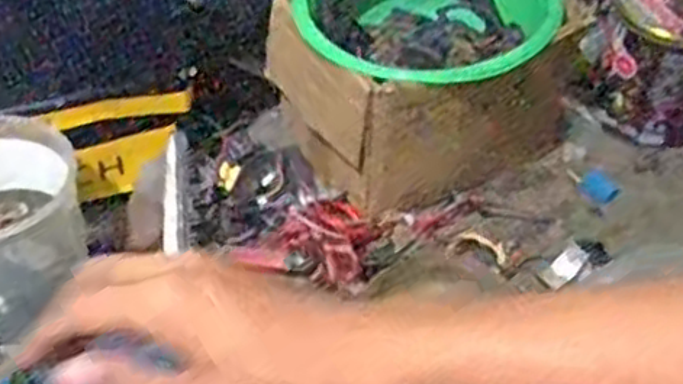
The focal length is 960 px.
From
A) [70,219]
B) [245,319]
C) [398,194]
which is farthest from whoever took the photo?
[398,194]

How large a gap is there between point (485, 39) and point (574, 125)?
8.06 inches

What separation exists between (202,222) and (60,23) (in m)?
0.241

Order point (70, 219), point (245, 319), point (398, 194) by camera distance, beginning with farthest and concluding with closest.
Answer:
point (398, 194), point (70, 219), point (245, 319)

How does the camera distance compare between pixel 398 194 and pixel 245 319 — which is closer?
pixel 245 319

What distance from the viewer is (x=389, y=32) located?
3.289 feet

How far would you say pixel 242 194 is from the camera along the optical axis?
40.34 inches

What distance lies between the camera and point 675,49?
104.5 cm

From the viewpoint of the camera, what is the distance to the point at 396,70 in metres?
0.934

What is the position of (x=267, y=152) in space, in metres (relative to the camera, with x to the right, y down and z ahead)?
(-0.082, -0.043, 1.047)

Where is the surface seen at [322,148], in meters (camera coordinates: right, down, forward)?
(-0.021, -0.046, 1.022)

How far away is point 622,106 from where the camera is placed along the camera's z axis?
1107 mm

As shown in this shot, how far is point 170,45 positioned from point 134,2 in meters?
0.064

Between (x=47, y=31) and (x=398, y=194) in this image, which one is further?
(x=398, y=194)

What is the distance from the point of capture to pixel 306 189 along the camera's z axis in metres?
1.026

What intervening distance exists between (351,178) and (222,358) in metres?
0.646

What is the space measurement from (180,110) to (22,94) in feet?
0.536

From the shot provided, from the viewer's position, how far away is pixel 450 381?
37.1 cm

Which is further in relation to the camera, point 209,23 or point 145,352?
point 209,23

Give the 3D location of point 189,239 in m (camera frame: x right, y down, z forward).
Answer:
(-0.155, 0.049, 0.963)

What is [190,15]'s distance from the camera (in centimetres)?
101.7

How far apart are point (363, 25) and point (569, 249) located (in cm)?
31.5

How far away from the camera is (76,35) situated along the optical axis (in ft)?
3.110
